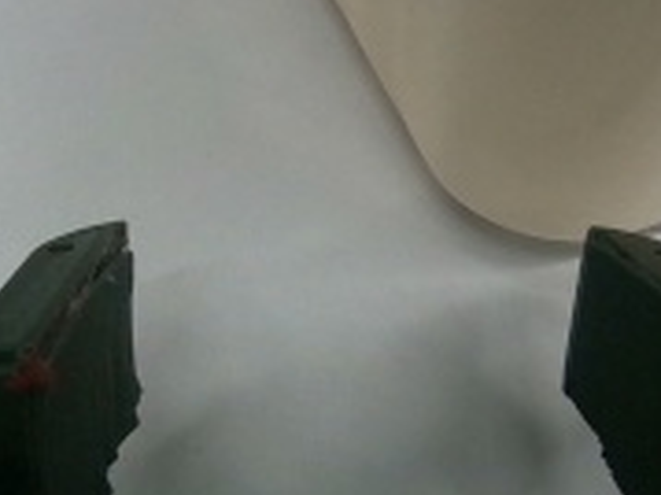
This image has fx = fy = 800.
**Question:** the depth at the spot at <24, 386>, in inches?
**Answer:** 2.7

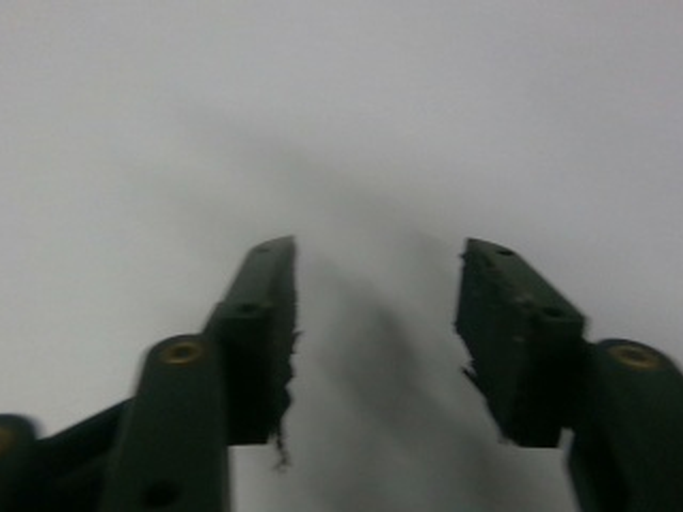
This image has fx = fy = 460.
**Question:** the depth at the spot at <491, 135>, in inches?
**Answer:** 6.4

